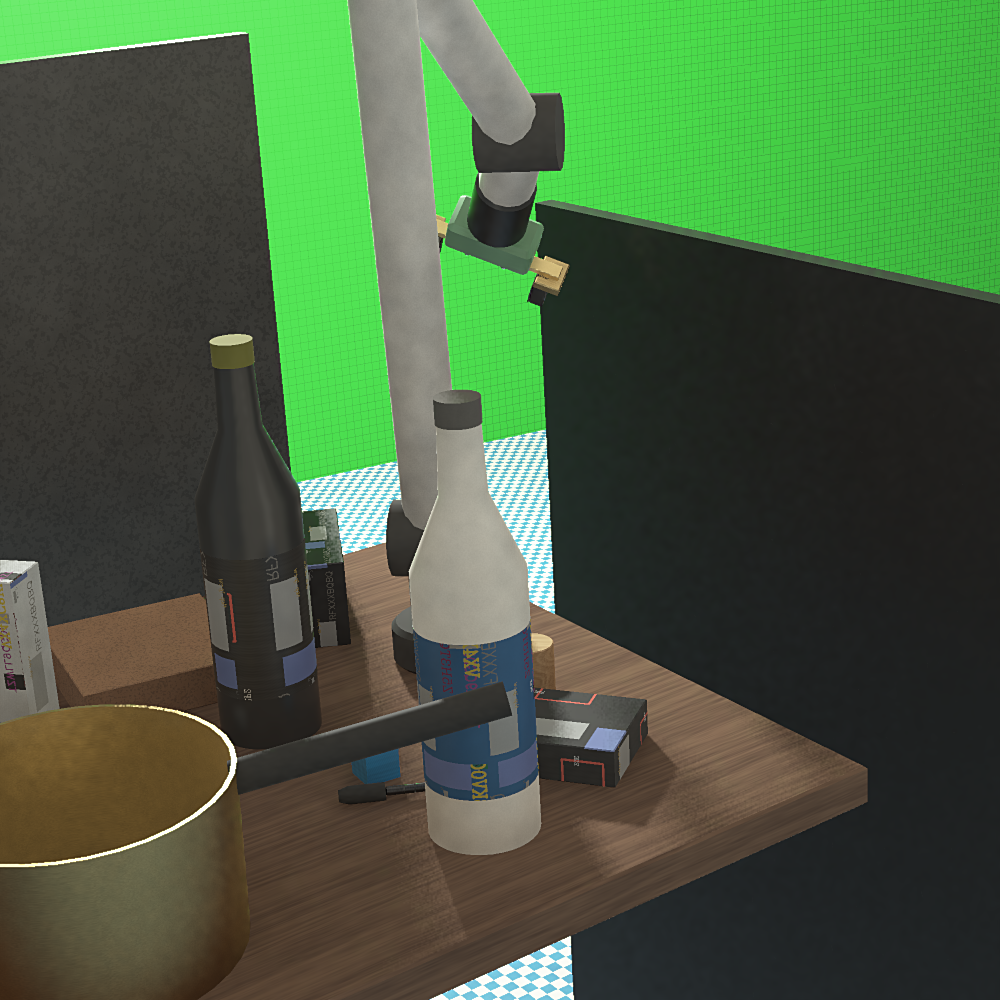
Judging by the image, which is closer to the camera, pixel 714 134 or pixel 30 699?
pixel 30 699

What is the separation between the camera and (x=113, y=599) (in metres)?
1.904

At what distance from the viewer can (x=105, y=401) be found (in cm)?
184.5

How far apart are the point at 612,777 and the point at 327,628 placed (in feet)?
1.122

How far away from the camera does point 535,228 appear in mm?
1655

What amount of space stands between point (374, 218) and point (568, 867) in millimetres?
481

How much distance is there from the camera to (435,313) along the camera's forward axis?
1408 millimetres

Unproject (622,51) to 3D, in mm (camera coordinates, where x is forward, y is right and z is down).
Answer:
(4628, 296, -1082)

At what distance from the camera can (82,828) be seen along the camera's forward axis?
1.251 metres

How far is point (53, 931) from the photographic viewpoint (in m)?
1.057

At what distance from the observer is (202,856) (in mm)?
1095

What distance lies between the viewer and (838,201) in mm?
5050

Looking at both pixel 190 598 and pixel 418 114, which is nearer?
pixel 418 114

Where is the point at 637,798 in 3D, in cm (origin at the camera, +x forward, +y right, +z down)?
(131.1, 9.4, 20.4)

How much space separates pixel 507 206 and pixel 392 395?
0.235m

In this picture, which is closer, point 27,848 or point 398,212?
point 27,848

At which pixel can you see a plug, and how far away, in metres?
(375, 792), 1.319 metres

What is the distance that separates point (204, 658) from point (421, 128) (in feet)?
1.458
